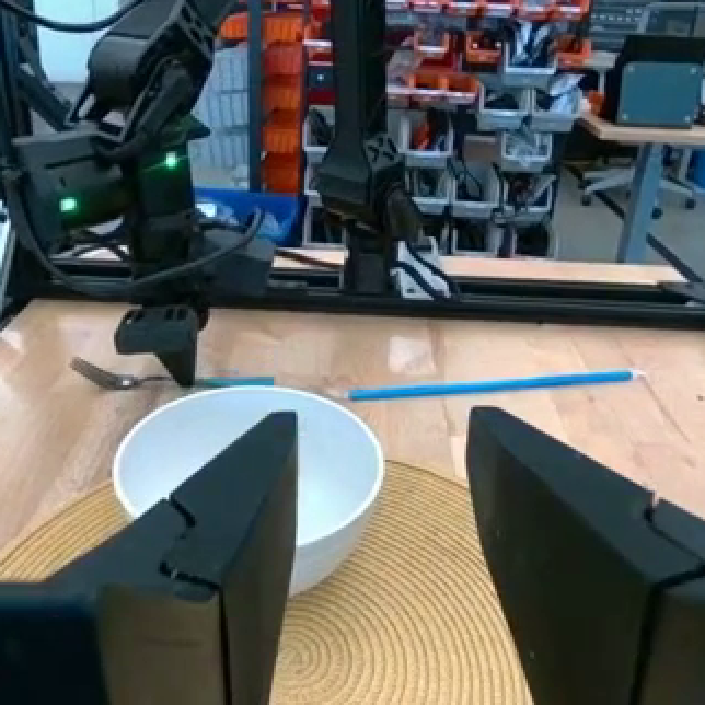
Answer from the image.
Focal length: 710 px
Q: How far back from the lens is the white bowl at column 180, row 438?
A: 44.7 centimeters
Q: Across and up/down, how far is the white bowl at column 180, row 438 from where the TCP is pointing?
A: Left by 9.5 centimeters; down by 17.6 centimeters
